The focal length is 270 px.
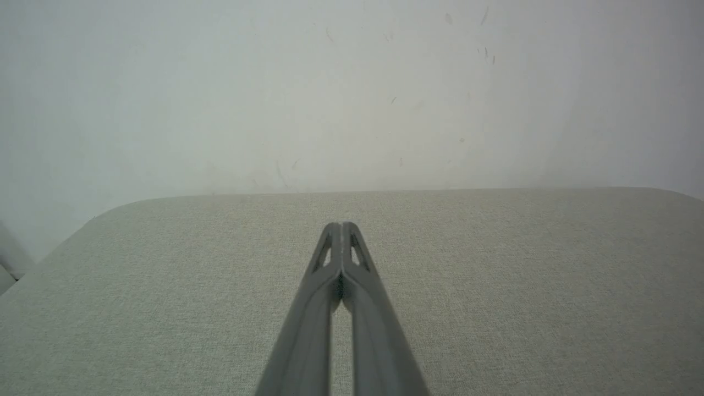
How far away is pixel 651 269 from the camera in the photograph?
0.889ft

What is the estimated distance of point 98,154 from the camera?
547mm

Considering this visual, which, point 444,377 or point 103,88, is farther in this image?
point 103,88

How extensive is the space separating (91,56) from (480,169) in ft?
2.591

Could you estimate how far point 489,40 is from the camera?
1.558 ft

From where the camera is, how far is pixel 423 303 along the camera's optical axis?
0.239m

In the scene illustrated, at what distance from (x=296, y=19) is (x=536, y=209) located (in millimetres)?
474

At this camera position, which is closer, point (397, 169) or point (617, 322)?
point (617, 322)

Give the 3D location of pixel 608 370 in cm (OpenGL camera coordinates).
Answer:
(19.3, -13.5, -18.9)

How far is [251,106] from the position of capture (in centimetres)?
51.6

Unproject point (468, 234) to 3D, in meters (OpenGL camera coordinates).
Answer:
(0.144, -0.054, -0.328)

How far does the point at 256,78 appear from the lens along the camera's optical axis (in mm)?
489

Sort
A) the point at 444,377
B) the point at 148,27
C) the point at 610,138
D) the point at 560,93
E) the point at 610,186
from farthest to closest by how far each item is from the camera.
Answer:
the point at 610,186 > the point at 610,138 > the point at 560,93 > the point at 148,27 > the point at 444,377

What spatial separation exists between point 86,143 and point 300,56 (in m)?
0.476

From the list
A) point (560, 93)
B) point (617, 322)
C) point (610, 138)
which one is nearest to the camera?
point (617, 322)

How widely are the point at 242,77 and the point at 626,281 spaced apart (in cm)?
60.2

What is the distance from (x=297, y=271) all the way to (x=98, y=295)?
0.676ft

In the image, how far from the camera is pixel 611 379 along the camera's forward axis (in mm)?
184

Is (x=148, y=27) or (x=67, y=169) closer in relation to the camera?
(x=148, y=27)

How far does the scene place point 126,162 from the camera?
56.1 cm

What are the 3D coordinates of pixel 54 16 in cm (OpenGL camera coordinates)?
(-49.2, 28.9, -41.5)

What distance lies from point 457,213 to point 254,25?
43.9cm

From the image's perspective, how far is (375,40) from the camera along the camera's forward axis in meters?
0.466
